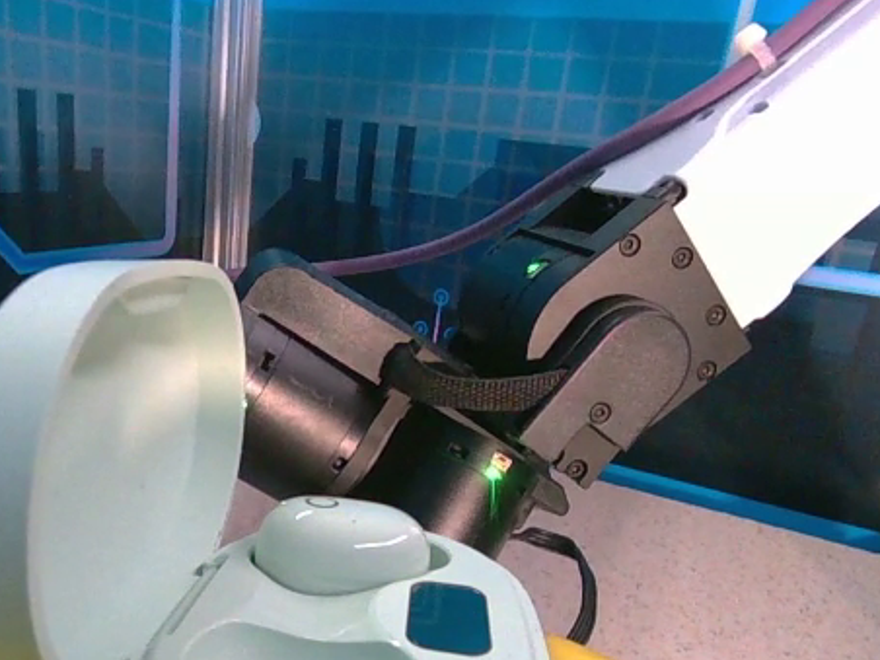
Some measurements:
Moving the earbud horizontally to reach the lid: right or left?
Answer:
Left.
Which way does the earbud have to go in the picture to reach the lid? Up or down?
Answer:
Up.
